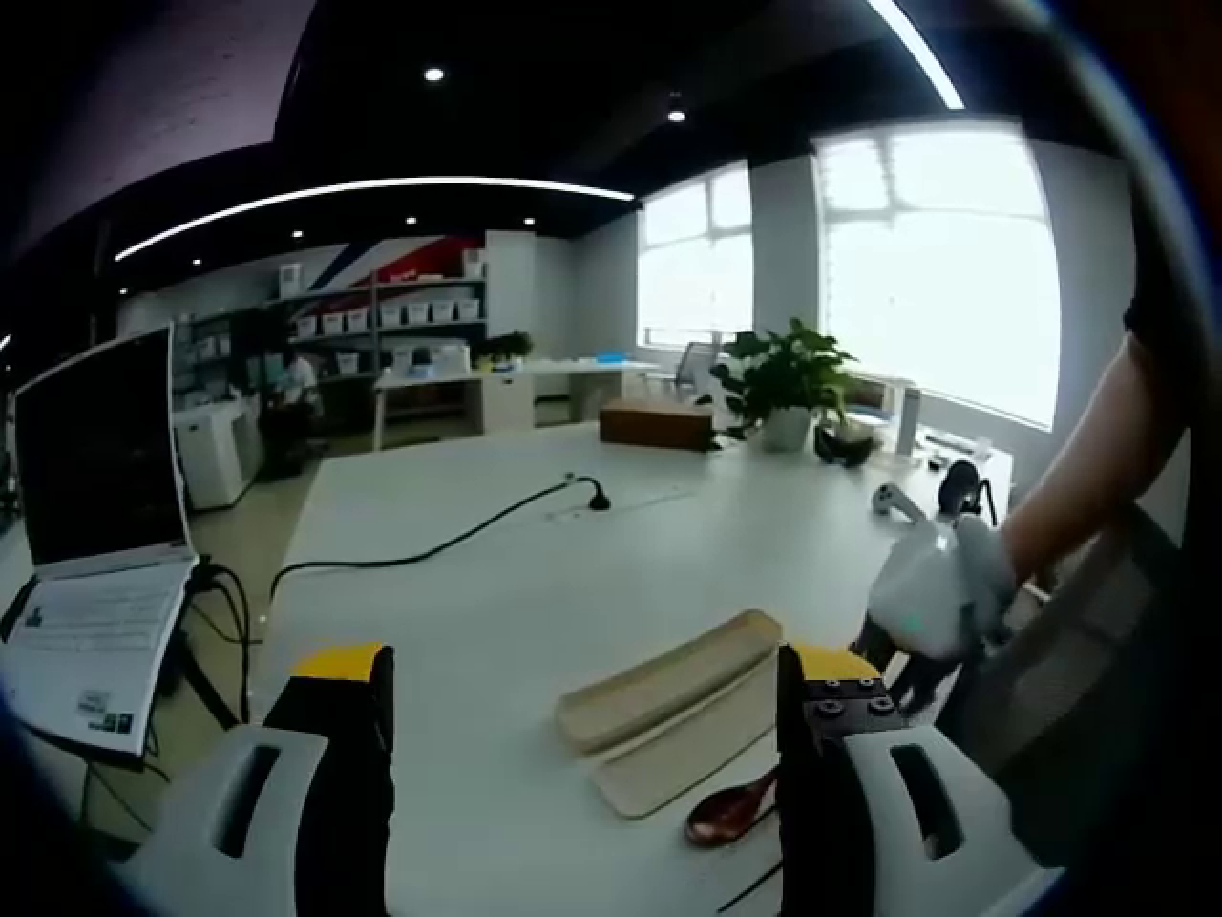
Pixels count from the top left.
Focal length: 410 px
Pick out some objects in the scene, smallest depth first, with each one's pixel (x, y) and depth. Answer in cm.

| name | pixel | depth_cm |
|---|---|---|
| wooden tray | [636, 782] | 23.1 |
| wooden tray | [617, 709] | 29.2 |
| small dark plant pot | [829, 447] | 97.5 |
| green potted plant | [778, 384] | 100.1 |
| brown cardboard box | [640, 423] | 106.2 |
| office chair | [688, 381] | 329.9 |
| white storage bin | [442, 310] | 490.1 |

